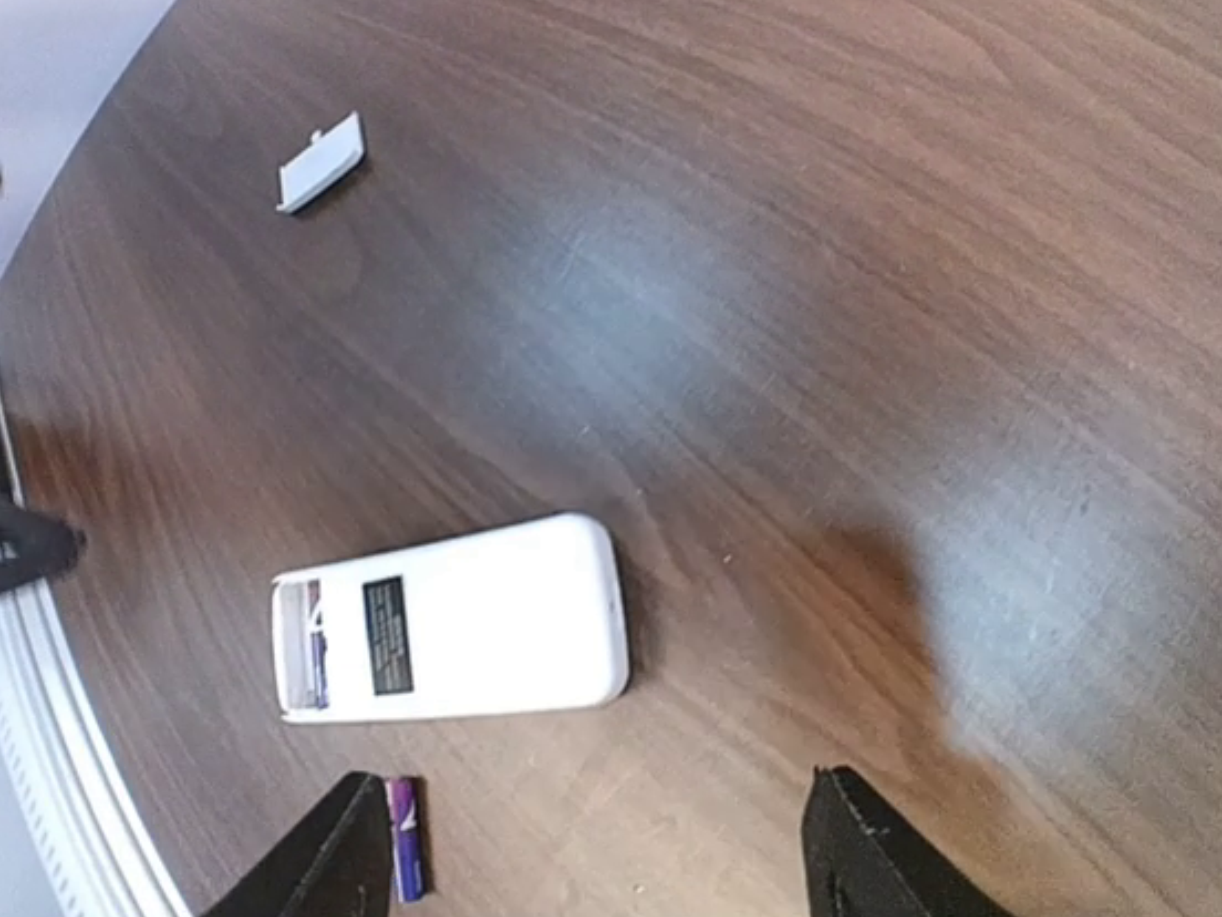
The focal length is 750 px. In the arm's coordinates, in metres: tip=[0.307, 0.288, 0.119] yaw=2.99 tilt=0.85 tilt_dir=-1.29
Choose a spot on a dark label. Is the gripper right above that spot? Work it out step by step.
Dark label: pixel (386, 616)
Where the gripper would land: (772, 734)
Error right in the image ≈ -0.113 m
Error up in the image ≈ 0.036 m
Image right, in the arm's axes = (cos(yaw), sin(yaw)) = (cos(2.99), sin(2.99)) = (-0.989, 0.151)
Image up, in the arm's axes = (-sin(yaw), cos(yaw)) = (-0.151, -0.989)
Move = error right × image right + error up × image up = -0.113 × (-0.989, 0.151) + 0.036 × (-0.151, -0.989) = (0.106, -0.053) m
Goal = tip + move = (0.307, 0.288) + (0.106, -0.053) = (0.413, 0.235) m
Distance to move = √(0.106² + (-0.053)²) = 0.119 m
Lined up (within 0.02 m)? 0.119 ≥ 0.02, so no
